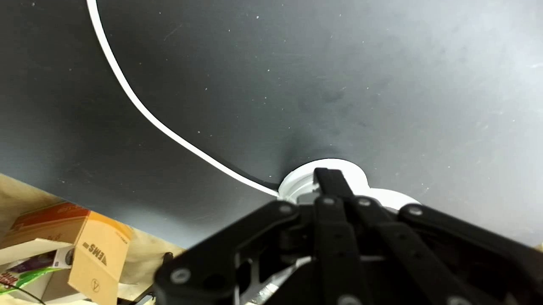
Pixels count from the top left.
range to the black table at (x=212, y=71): 0.33 m
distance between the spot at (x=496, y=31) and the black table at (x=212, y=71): 0.31 m
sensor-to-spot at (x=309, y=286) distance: 0.08 m
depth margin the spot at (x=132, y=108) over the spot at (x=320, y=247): 0.26 m
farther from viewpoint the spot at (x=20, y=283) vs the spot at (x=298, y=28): the spot at (x=20, y=283)
